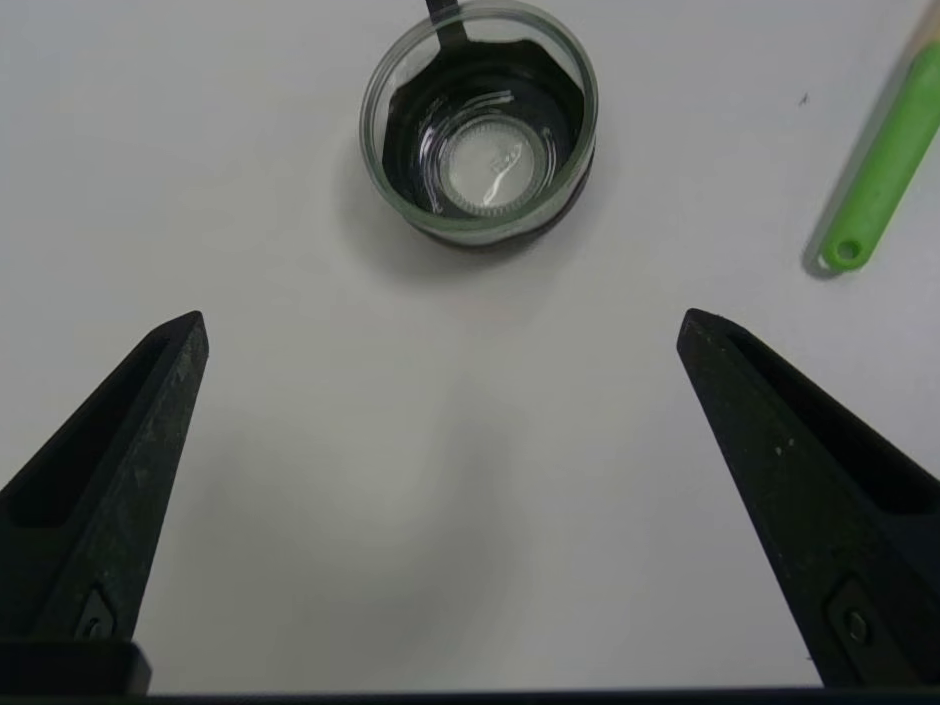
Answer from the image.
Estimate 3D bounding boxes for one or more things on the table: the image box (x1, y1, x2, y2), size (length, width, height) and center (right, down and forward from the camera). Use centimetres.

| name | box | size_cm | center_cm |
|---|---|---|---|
| glass cup | [360, 0, 598, 247] | [7.7, 7.5, 5.0] | [0.6, -7.3, 23.3] |

